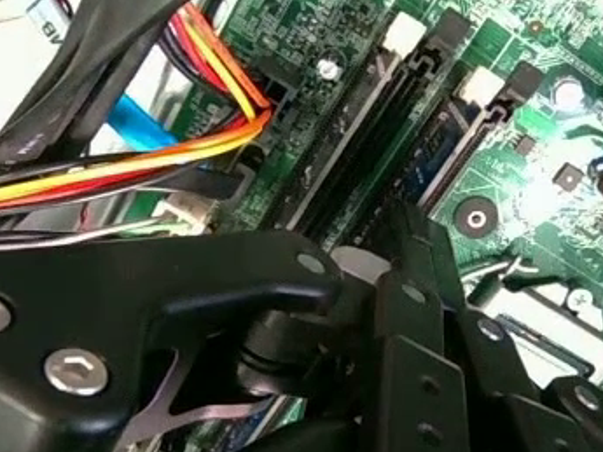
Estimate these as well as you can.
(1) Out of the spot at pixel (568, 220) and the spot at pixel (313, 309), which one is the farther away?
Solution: The spot at pixel (568, 220) is more distant.
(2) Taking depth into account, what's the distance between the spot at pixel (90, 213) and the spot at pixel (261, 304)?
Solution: Looks like 10.3 centimetres.
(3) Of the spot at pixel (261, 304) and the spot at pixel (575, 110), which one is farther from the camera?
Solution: The spot at pixel (575, 110) is farther.
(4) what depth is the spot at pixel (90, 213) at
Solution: The depth is 19.6 centimetres.
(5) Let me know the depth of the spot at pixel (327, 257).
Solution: The spot at pixel (327, 257) sits about 12.4 centimetres away.
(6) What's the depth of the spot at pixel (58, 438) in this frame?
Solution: The spot at pixel (58, 438) sits about 6.9 centimetres away.
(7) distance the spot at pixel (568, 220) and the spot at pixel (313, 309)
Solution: Estimated: 9.9 centimetres.
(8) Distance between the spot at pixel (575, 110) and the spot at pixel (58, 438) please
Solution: Close to 14.8 centimetres.
